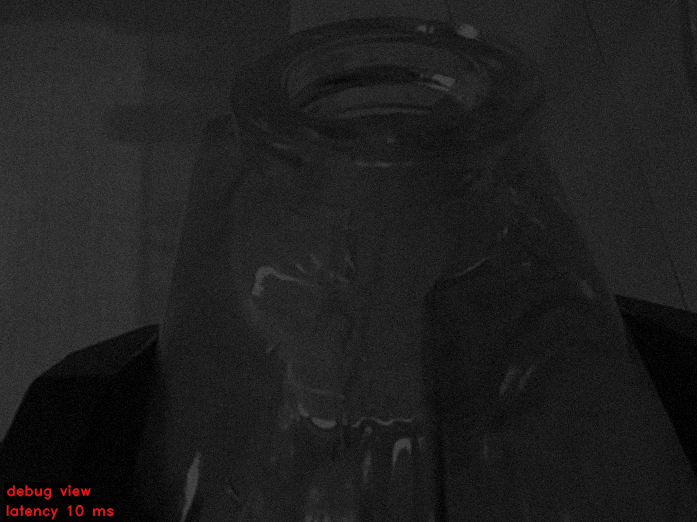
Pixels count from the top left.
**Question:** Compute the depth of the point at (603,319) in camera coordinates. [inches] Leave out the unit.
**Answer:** 3.2

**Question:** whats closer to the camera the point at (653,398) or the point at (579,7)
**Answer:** point at (653,398)

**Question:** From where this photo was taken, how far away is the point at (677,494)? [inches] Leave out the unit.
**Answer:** 2.8

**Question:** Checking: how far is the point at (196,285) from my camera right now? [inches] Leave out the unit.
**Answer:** 3.5

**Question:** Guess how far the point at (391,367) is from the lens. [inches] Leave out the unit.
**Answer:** 3.0

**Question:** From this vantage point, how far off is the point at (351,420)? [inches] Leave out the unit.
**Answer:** 2.9

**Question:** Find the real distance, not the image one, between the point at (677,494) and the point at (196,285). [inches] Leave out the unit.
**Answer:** 2.1

